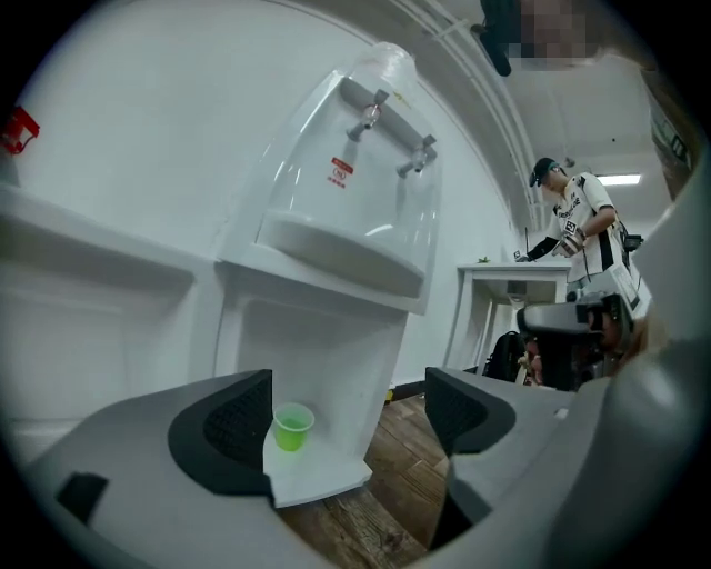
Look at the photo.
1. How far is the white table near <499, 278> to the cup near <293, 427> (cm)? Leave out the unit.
104.2
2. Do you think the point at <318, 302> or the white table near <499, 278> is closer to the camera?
point at <318, 302>
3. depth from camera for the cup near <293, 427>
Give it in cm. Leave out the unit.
23.7
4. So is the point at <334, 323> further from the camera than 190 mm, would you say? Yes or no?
Yes.
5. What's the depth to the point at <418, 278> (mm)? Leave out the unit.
217
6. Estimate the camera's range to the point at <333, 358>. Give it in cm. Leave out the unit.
38.2
